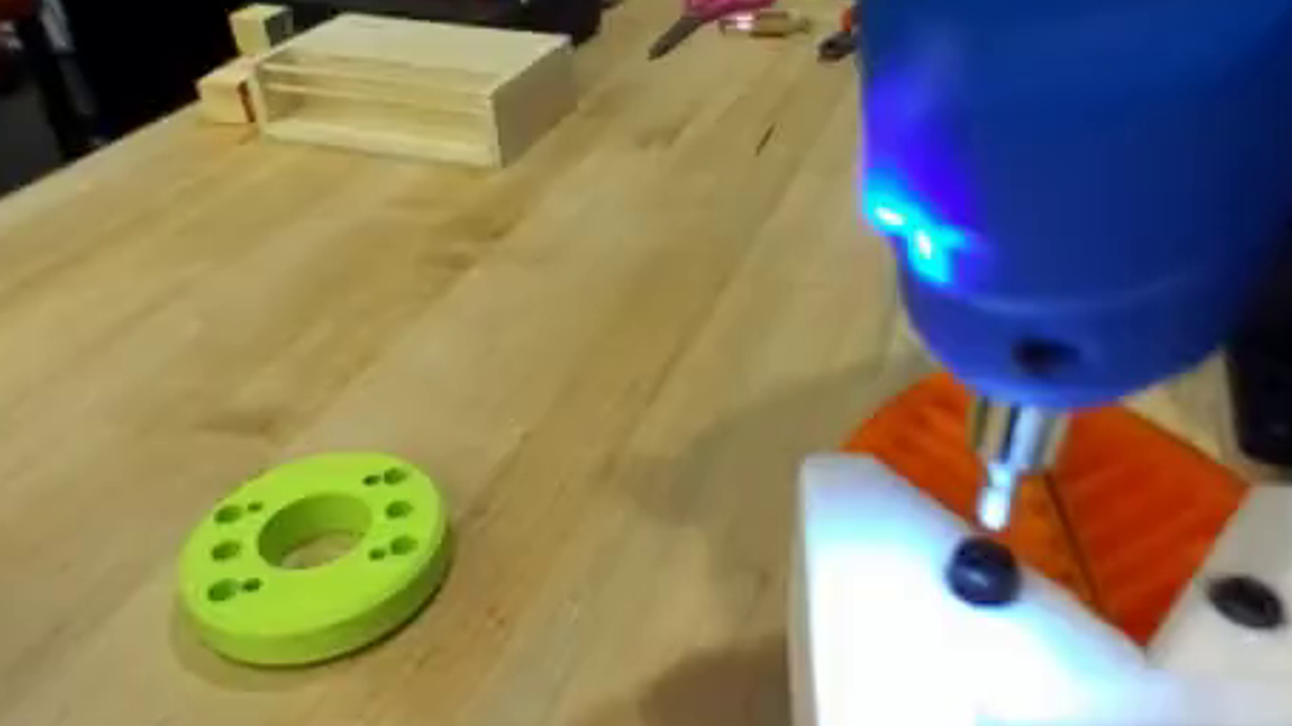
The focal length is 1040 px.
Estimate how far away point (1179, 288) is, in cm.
9.1
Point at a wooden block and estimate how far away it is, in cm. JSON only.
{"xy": [408, 89], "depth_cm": 66.4}
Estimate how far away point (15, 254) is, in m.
0.566
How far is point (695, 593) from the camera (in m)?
0.365
